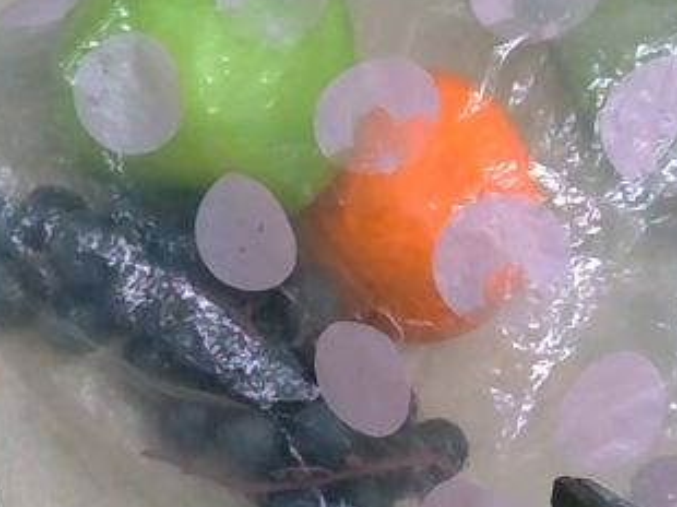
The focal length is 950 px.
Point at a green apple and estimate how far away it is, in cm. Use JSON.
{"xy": [208, 27], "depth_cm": 20.5}
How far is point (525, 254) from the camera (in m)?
0.196
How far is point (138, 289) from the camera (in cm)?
21.4
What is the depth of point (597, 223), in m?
0.197
